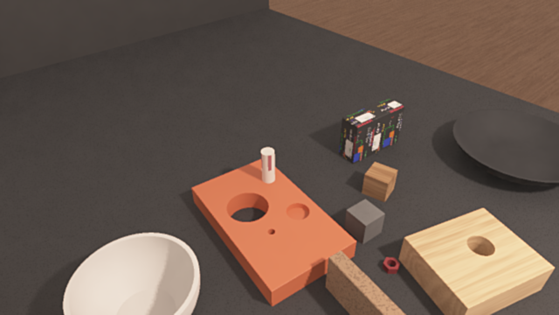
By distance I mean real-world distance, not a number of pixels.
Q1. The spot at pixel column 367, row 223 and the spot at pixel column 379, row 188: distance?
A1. 8cm

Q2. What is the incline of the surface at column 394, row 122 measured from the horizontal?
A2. 90°

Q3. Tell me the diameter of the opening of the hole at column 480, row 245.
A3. 3cm

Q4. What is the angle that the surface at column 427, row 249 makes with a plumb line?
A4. 90°

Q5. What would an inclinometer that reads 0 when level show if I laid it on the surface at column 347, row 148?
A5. 90°

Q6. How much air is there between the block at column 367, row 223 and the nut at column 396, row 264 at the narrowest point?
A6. 3cm

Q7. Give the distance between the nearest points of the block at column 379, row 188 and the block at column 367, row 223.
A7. 4cm

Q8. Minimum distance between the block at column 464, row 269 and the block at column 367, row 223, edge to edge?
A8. 4cm

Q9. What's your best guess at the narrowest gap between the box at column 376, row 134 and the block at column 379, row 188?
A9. 4cm

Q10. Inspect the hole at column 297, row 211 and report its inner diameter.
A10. 3cm

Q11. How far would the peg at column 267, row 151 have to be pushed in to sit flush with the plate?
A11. 5cm

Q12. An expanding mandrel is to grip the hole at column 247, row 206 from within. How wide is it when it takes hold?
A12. 5cm

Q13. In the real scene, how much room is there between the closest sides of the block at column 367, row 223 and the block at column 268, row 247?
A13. 2cm

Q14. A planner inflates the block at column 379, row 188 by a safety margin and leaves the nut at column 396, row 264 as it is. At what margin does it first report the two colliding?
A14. 10cm

